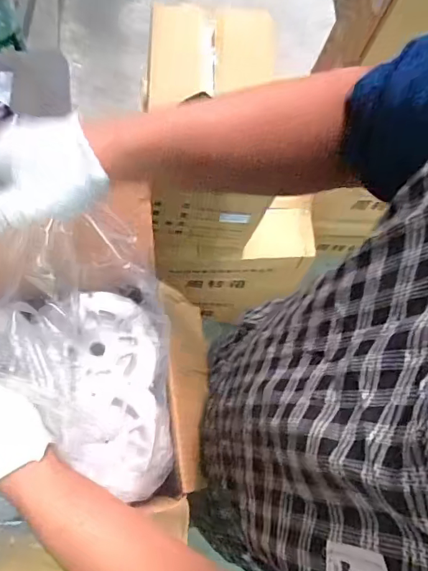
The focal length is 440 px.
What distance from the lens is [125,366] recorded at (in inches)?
19.02

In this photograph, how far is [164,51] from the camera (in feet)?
4.378

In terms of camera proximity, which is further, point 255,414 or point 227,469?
point 227,469

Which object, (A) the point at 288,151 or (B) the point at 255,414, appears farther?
(A) the point at 288,151

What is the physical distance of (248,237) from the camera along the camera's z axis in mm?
1062

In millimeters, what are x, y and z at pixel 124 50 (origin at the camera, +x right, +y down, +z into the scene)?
(-380, -919, 1933)

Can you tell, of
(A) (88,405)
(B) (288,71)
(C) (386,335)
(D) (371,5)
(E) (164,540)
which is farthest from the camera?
(B) (288,71)

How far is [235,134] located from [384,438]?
0.853 ft

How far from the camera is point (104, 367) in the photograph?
0.472 meters

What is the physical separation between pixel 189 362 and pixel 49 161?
30.0cm

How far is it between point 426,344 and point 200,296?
108.2 centimetres

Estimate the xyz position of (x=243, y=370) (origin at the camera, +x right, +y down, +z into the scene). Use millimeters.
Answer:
(24, 77, 388)

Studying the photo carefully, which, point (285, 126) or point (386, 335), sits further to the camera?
point (285, 126)

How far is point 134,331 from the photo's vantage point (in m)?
0.501

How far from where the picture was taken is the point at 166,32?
128.3 centimetres

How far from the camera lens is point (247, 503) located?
32.4 cm

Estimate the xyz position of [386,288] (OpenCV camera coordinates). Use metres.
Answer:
(0.092, 0.006, 0.268)

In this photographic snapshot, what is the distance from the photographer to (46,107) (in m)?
0.900

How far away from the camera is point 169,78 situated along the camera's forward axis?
1405 mm

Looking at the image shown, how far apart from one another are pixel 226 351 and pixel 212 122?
0.366m

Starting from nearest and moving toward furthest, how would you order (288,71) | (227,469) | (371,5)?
(227,469)
(371,5)
(288,71)

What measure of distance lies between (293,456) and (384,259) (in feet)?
0.410
